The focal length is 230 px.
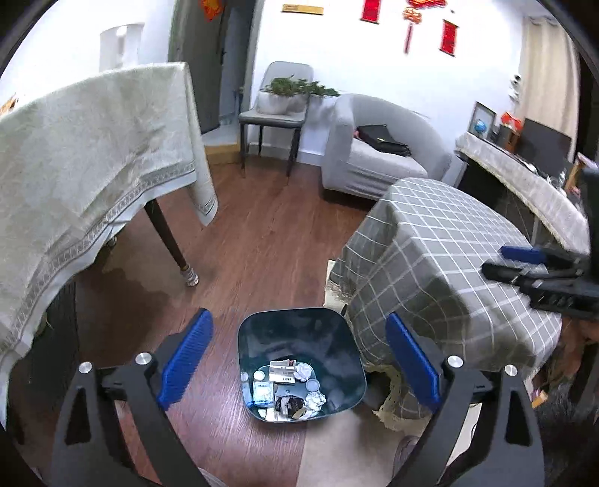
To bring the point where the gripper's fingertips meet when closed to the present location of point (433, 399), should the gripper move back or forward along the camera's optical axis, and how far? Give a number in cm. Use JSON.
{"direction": "back", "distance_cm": 7.4}

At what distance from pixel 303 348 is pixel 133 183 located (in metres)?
0.582

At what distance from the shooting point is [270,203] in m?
1.274

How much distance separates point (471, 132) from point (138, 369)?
85.58 inches

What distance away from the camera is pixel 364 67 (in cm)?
124.3

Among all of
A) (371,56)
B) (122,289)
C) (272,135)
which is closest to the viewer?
(122,289)

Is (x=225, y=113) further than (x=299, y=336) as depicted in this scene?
Yes

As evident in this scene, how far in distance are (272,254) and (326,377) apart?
22.12 inches

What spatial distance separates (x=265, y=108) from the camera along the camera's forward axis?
1277mm

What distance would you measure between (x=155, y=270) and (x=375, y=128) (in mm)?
1546

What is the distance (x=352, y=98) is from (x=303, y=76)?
403 millimetres

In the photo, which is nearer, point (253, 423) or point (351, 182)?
point (253, 423)

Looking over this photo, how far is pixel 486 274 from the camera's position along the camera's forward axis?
0.256 meters

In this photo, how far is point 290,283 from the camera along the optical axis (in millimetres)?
871

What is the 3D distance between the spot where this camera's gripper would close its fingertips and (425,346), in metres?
0.074

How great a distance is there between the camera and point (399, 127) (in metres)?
1.348

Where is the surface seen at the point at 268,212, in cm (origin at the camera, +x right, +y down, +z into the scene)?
(-15.7, -18.6, 120.1)

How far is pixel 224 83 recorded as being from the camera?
226.8 cm

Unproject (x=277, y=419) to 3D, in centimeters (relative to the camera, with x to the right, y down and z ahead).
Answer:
(-5.3, 44.4, 47.7)

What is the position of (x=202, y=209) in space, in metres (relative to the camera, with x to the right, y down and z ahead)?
(-0.257, -0.105, 0.578)

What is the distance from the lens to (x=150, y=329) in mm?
623

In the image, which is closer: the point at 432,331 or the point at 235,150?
the point at 432,331

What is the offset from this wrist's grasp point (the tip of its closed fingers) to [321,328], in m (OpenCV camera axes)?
(0.055, 0.150, 0.376)

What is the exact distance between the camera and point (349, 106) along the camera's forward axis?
1.109 meters

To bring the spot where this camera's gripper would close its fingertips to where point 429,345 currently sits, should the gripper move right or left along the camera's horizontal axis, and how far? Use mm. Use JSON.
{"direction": "right", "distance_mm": 56}

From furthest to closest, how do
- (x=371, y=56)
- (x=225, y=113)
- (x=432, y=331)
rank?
(x=225, y=113)
(x=371, y=56)
(x=432, y=331)

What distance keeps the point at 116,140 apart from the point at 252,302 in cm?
65.6
